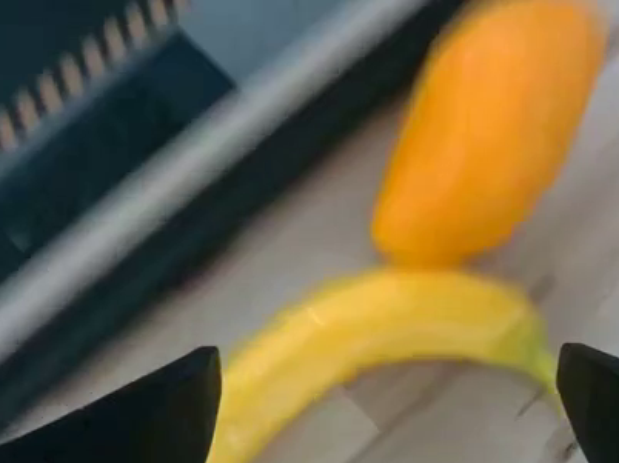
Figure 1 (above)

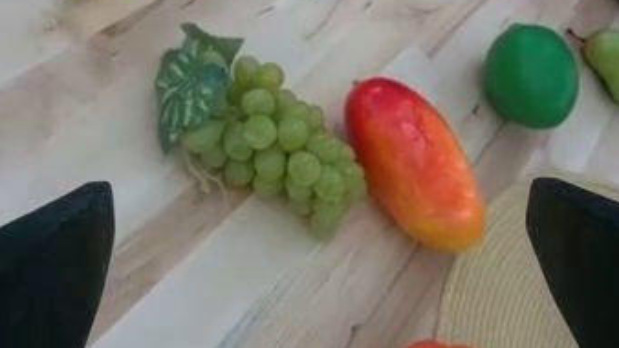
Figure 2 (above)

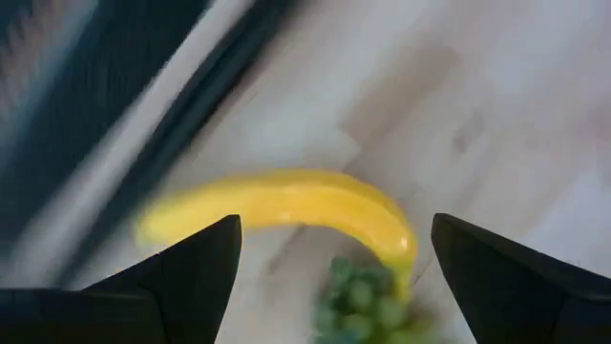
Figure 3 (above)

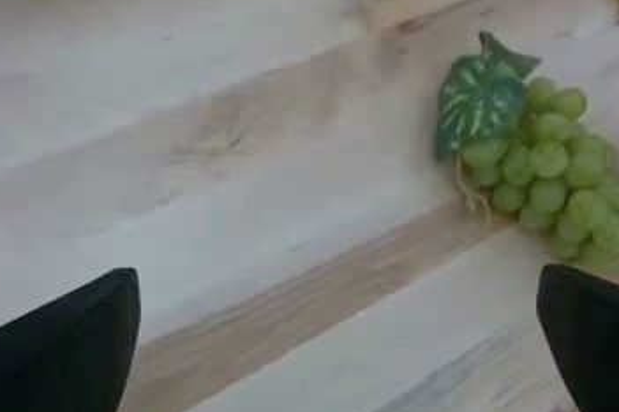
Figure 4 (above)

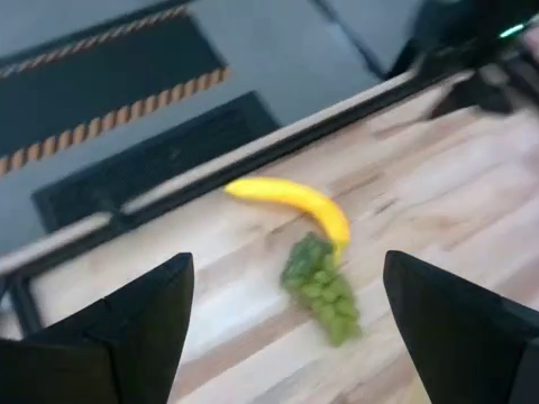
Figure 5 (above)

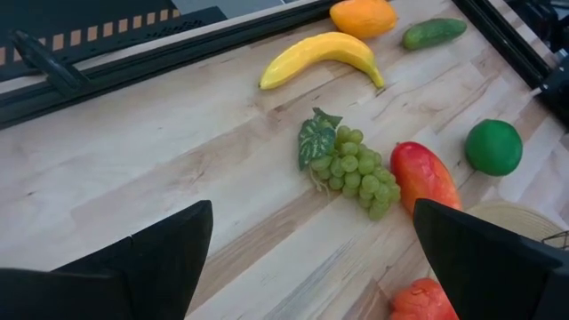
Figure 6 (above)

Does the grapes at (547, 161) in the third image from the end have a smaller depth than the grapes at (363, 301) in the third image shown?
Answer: No.
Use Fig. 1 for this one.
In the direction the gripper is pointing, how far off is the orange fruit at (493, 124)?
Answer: About 7.6cm.
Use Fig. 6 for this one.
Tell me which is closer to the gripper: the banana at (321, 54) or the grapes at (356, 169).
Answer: The grapes.
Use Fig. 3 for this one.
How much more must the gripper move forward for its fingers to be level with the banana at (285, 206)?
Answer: About 7.5cm.
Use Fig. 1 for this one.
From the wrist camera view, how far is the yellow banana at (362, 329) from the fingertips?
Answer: About 5.6cm.
